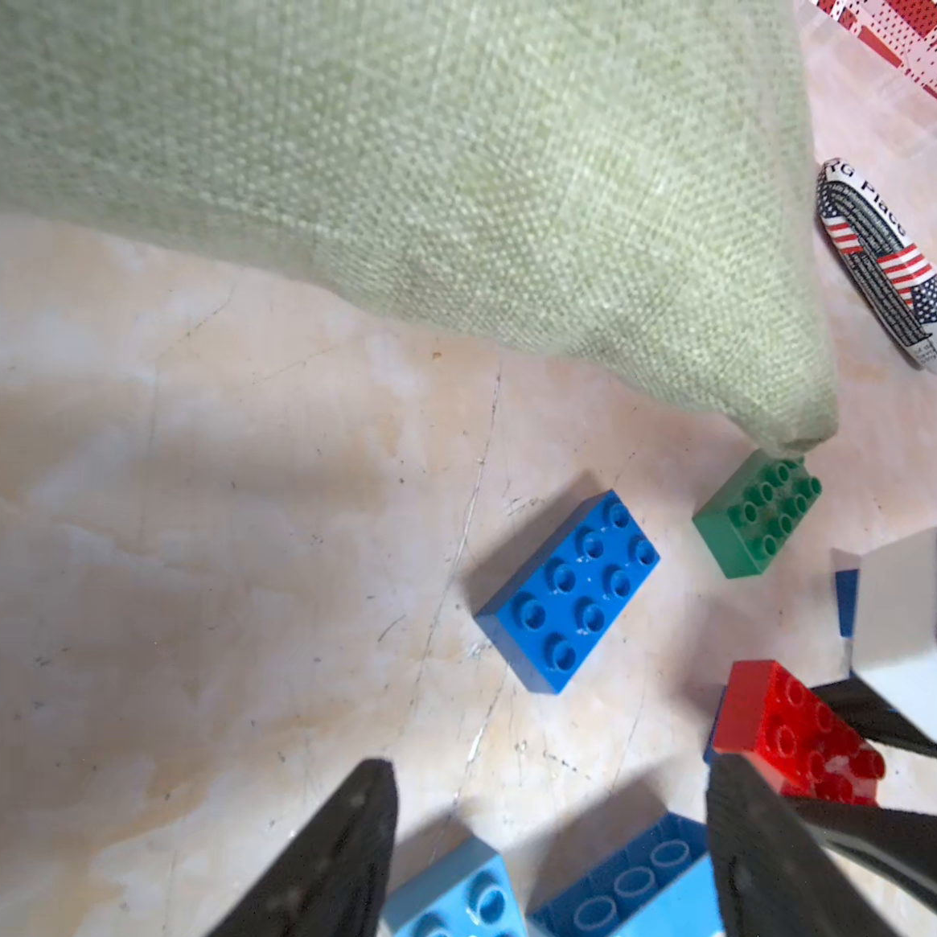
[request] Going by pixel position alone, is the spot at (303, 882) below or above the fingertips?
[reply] below
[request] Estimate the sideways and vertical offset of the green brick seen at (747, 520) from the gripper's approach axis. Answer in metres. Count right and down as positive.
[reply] (0.085, 0.032)
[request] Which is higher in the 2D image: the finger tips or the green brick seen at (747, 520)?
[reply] the green brick seen at (747, 520)
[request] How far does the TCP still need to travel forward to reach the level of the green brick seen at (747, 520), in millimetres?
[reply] 137
